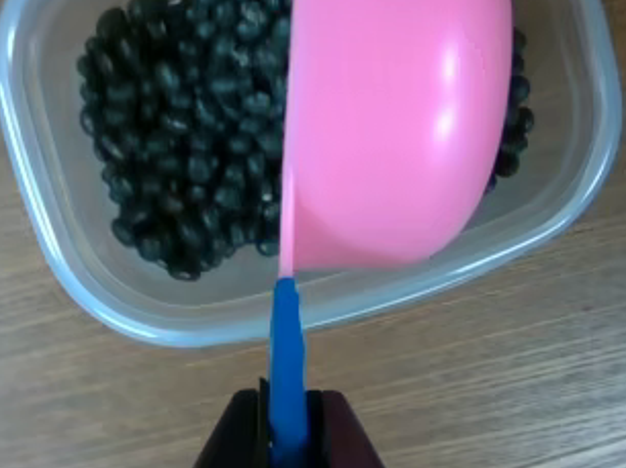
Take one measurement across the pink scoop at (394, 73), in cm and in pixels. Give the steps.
True size ~ 3.2 cm
Edge pixels: (291, 67), (508, 81)
Apparent size = sqrt((508 - 291)**2 + (81 - 67)**2) = 217 px
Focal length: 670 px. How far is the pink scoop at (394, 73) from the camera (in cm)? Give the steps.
Depth = focal length * true size / apparent size = 670 * 3.2 / 217 = 9.9 cm
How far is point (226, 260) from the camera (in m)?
0.22
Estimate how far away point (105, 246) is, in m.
0.19
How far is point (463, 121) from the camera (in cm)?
9.6
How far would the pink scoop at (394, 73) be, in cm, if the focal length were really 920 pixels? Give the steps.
Depth = focal length * true size / apparent size = 920 * 3.2 / 217 = 13.6 cm
